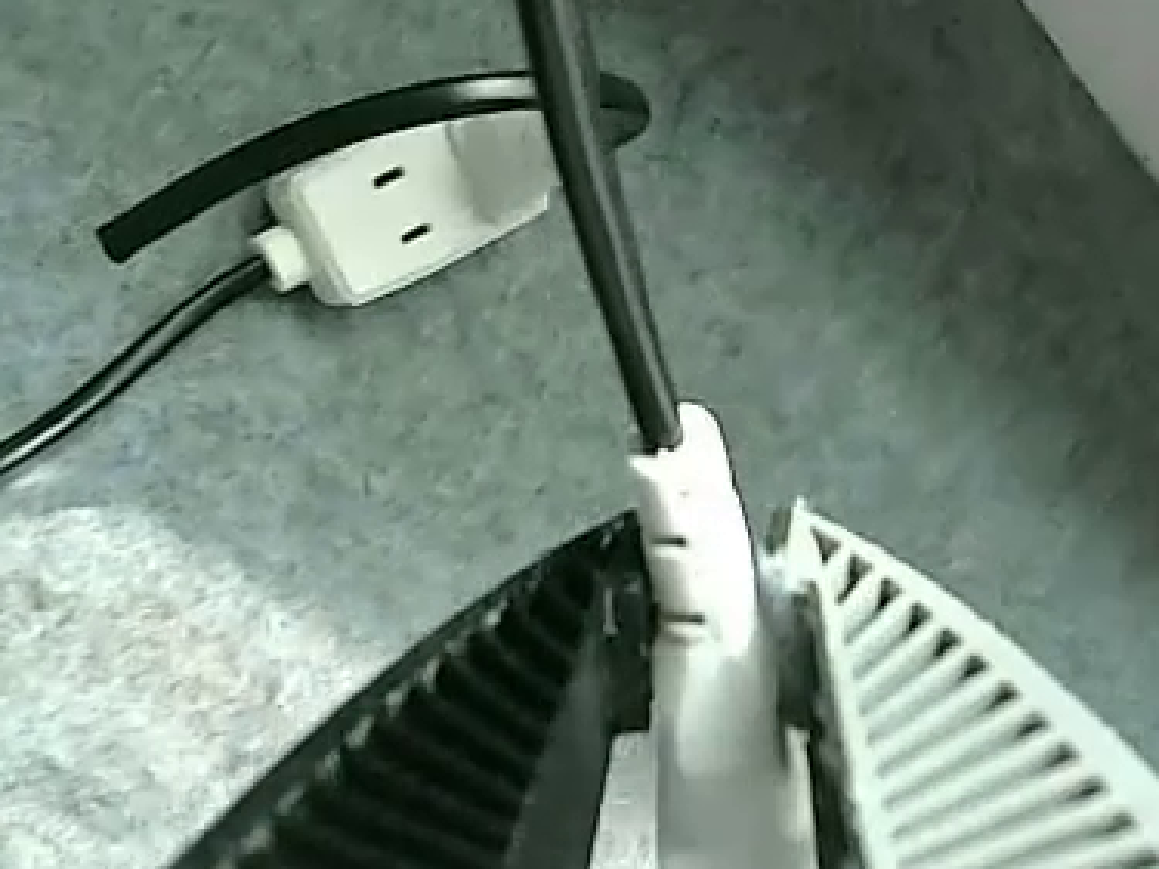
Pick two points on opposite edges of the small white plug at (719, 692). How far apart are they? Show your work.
Actual size ≈ 1.1 cm
Edge pixels: (657, 697), (777, 689)
Size in pixels = √((777 - 657)² + (697 - 689)²) = 120 px
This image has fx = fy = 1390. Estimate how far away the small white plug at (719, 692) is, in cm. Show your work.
Depth = focal length · actual size / size in pixels = 1390 · 1.1 / 120 = 12.7 cm
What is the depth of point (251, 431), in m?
0.273
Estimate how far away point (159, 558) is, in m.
0.262
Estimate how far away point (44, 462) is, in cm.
25.0
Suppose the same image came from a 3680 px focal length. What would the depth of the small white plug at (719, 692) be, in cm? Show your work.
Depth = focal length · actual size / size in pixels = 3680 · 1.1 / 120 = 33.7 cm
